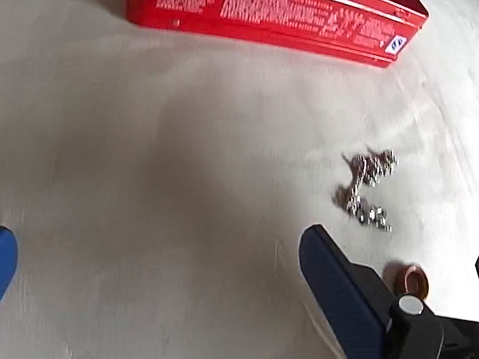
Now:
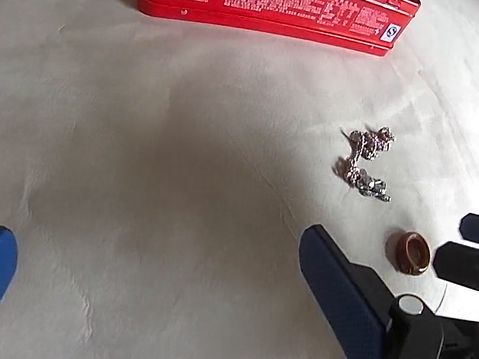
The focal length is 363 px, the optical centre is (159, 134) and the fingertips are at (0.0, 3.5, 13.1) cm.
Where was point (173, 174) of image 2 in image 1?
[163, 206]
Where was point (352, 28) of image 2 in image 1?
[355, 39]
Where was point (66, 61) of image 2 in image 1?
[51, 77]
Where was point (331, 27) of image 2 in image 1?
[334, 39]
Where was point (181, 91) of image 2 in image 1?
[172, 112]
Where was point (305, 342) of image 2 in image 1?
out of view
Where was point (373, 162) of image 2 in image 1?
[374, 189]
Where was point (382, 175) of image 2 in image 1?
[383, 203]
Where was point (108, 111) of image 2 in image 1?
[96, 131]
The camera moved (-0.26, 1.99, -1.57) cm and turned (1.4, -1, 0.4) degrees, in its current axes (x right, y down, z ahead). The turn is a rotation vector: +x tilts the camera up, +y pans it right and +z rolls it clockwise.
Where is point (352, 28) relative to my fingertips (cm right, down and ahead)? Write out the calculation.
In image 1: (355, 39)
Lens distortion: too large to triangulate
Depth ≈ 27.1 cm
Right of the camera ≈ 16.6 cm
Down from the camera ≈ -9.1 cm
From the fingertips = (right, down, depth) - fingertips = (16.6, -9.1, 27.1) - (0.0, 3.5, 13.1) = (16.6, -12.6, 14.0) cm
Would the fingertips close on that exact spot? no
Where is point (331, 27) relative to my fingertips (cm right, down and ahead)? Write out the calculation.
In image 1: (334, 39)
Lens distortion: too large to triangulate
Depth ≈ 27.2 cm
Right of the camera ≈ 14.5 cm
Down from the camera ≈ -9.0 cm
From the fingertips = (right, down, depth) - fingertips = (14.5, -9.0, 27.2) - (0.0, 3.5, 13.1) = (14.5, -12.5, 14.1) cm
Would the fingertips close on that exact spot? no
